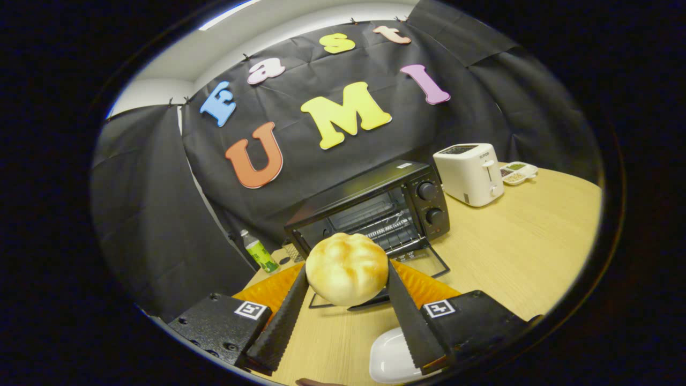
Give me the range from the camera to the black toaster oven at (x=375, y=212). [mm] I'd say 561 millimeters.
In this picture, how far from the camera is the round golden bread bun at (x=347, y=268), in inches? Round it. That's 5 inches.
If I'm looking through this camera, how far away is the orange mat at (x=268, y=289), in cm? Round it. About 9 centimeters.
